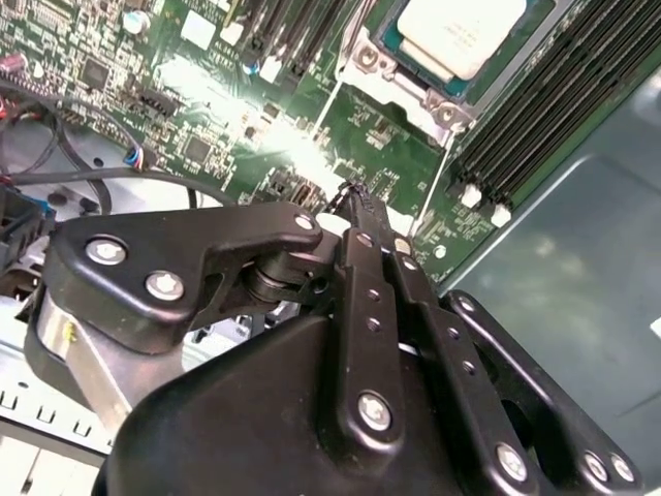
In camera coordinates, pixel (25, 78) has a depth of 20.2 centimetres.
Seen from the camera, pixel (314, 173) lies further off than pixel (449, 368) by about 13.7 centimetres.
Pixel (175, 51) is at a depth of 19.3 centimetres.
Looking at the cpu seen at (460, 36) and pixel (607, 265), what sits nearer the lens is the cpu seen at (460, 36).
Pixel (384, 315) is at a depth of 9.2 centimetres.
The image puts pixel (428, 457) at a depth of 7.1 centimetres.
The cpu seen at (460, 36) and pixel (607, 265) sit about 15.2 centimetres from each other.
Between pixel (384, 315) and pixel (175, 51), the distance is 17.1 centimetres.
